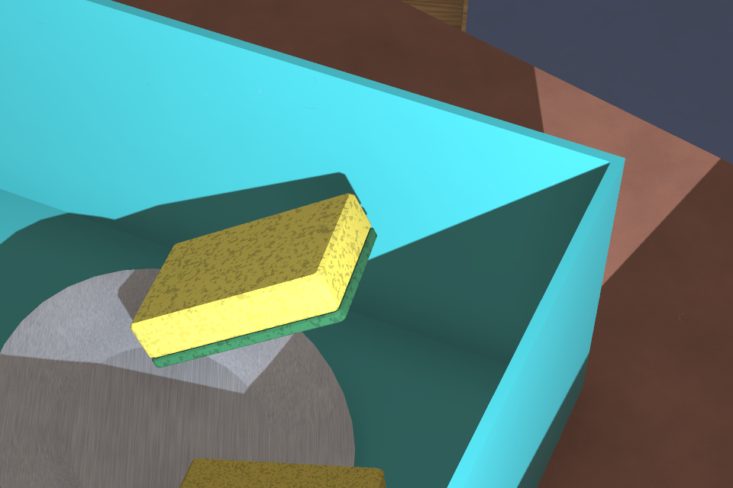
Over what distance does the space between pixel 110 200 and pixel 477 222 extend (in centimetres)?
23.3

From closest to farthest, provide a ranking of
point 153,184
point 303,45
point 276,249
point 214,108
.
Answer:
point 276,249, point 214,108, point 153,184, point 303,45

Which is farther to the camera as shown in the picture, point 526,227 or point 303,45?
point 303,45

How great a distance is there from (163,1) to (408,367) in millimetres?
358

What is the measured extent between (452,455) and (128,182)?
0.241 meters

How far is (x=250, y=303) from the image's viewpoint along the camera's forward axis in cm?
79.0

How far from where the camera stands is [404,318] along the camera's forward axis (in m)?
0.915

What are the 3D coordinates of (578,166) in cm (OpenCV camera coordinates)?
(10.0, -3.7, 78.6)

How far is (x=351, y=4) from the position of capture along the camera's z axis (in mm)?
1128

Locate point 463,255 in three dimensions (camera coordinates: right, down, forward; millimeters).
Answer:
(50, 6, 860)

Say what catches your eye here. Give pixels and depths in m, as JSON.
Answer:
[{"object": "sponge", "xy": [256, 281], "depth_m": 0.794}]

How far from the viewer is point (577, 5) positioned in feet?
8.229

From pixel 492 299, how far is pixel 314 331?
0.352 ft

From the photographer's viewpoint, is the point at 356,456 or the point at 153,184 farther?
the point at 153,184

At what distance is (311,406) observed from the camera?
2.844ft

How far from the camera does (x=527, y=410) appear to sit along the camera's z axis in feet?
2.424

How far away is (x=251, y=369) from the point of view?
875mm

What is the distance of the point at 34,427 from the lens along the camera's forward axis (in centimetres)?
81.2
